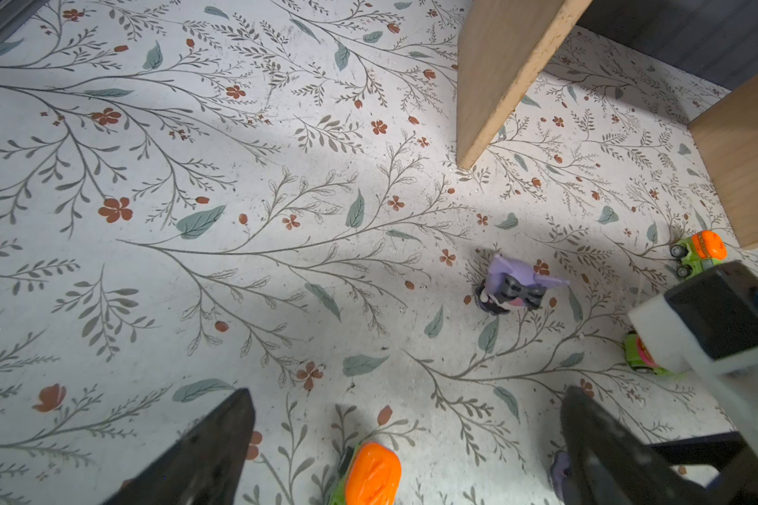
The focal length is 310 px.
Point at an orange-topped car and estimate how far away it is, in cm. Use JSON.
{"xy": [371, 474], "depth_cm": 15.7}
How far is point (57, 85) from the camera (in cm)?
23.0
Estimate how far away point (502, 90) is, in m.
0.240
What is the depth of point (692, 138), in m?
0.469
